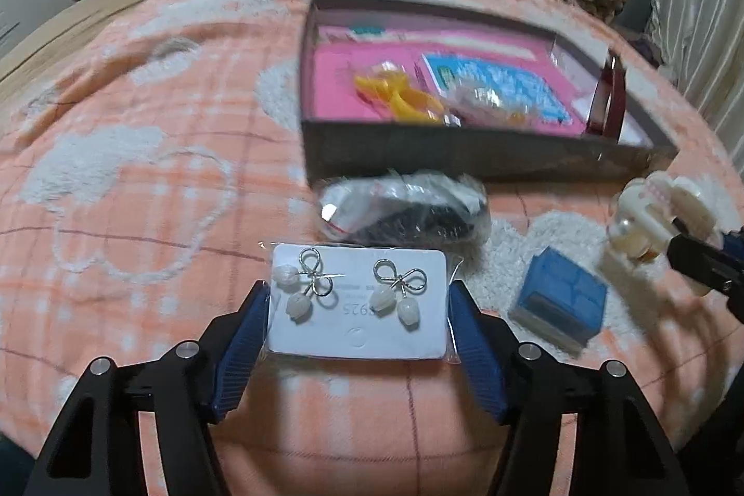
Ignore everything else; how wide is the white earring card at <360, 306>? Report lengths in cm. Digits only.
4.0
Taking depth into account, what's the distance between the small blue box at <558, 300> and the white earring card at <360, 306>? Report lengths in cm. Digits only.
8.4
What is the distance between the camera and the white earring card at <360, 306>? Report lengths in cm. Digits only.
10.6
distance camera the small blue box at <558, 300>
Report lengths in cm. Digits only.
11.2
